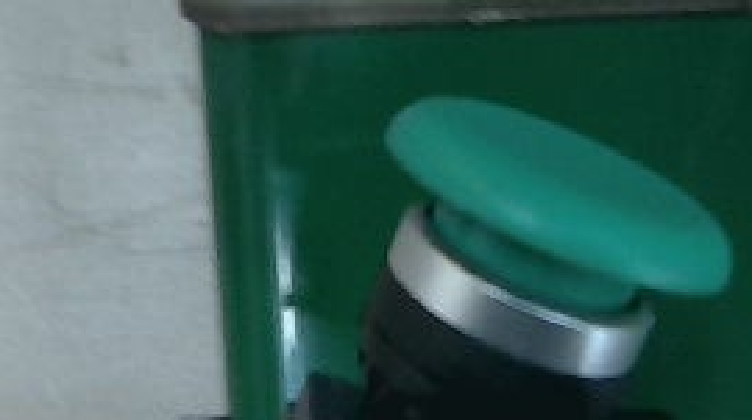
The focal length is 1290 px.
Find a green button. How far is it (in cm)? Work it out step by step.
Location: (547, 215)
Endpoints: (389, 134), (707, 293)
Size in pixels = √((707 - 389)² + (293 - 134)²) = 356 px
Real size ≈ 3.9 cm
Depth = focal length × real size / size in pixels = 1290 × 3.9 / 356 = 14.1 cm
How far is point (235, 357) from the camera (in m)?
0.199
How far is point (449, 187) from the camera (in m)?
0.140
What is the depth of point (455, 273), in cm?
13.6
